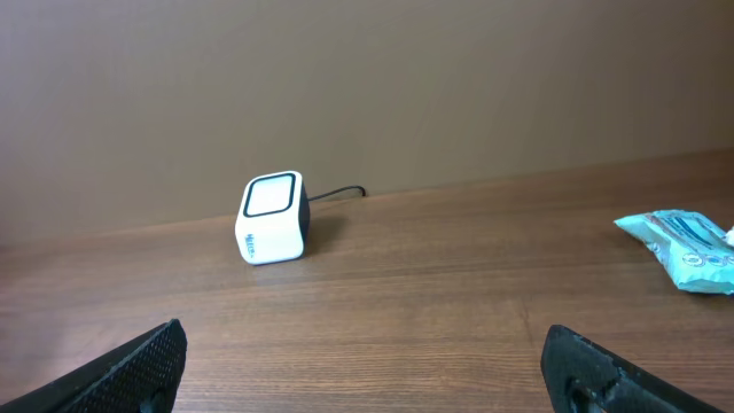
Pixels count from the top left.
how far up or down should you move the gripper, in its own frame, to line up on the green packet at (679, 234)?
3.8 inches down
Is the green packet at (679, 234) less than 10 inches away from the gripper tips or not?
No
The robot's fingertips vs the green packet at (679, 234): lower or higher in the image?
Lower
